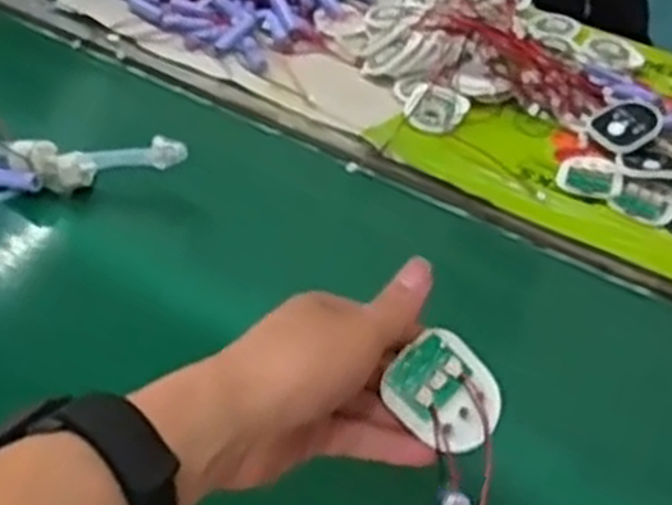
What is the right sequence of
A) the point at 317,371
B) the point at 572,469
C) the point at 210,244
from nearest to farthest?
the point at 317,371, the point at 572,469, the point at 210,244

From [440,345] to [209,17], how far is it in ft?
1.88

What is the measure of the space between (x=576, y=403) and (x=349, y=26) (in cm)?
46.9

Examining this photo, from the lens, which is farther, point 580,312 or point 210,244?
point 210,244

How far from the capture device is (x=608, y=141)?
0.84 metres

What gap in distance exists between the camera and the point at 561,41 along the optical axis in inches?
38.82

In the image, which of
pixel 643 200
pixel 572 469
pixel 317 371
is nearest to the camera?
pixel 317 371

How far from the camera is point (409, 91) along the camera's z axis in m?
0.89

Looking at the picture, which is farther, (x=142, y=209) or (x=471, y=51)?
(x=471, y=51)

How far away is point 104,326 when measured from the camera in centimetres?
83.9

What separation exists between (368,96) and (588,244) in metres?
0.25

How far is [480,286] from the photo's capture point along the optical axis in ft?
2.44

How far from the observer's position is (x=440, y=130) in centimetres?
84.4

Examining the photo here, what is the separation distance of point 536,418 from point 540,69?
0.35m

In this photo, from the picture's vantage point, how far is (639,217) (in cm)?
76.2

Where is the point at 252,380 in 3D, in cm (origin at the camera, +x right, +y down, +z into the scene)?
(-3.4, 5.2, 41.0)

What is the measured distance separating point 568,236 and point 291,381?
0.40 metres

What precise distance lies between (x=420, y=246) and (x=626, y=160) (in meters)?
0.19

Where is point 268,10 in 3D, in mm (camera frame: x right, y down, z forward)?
(-67, -241, 986)

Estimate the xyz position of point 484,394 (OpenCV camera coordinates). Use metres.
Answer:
(0.074, 0.071, 0.504)

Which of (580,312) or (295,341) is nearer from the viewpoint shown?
(295,341)

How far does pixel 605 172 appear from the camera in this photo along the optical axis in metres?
0.80

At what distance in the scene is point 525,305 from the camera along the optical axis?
728 millimetres
